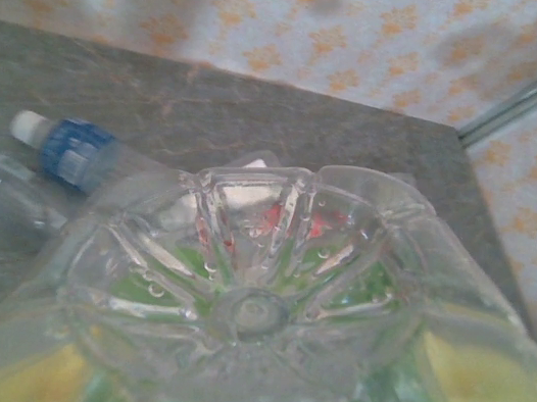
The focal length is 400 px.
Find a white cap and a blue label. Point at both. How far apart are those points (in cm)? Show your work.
White cap: pixel (23, 127), depth ≈ 38.0 cm
Blue label: pixel (74, 145), depth ≈ 36.3 cm
Difference across the image ≈ 5.9 cm
Depth difference = 38.0 − 36.3 = 1.7 cm
Distance = √(difference across the image² + depth difference²) = √(5.9² + 1.7²) = 6.1 cm
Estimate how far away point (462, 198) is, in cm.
70.9
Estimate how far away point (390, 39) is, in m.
0.57
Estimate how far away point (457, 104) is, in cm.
73.3
